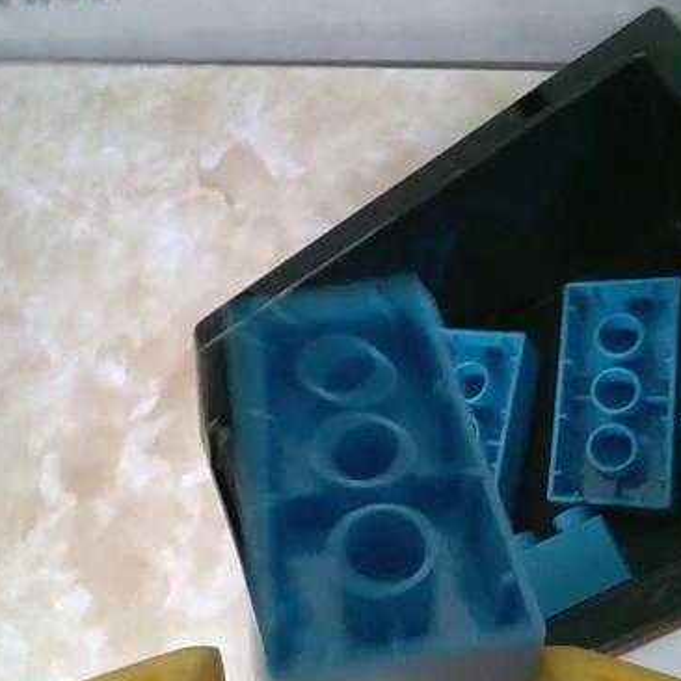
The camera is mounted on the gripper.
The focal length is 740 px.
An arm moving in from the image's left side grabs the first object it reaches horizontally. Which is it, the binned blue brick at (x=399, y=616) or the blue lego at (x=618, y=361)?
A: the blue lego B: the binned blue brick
B

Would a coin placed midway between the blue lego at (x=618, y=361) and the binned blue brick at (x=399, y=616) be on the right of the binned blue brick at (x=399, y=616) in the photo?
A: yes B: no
A

